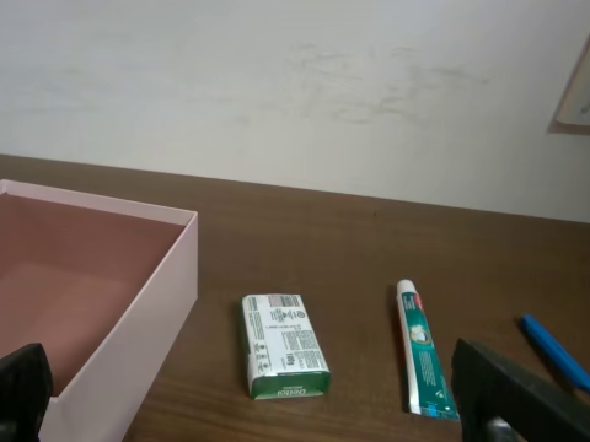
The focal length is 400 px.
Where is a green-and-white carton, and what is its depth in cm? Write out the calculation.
Location: (287, 364)
Opposite edges: (247, 348), (316, 342)
Span in pixels = √((316 − 247)² + (348 − 342)²) = 69 px
Physical span ≈ 5.2 cm
Distance = focal length × physical span ÷ span in pixels = 400 × 5.2 ÷ 69 = 30.1 cm
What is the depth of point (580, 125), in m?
0.531
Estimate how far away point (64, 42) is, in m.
0.579
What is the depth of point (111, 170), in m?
0.647
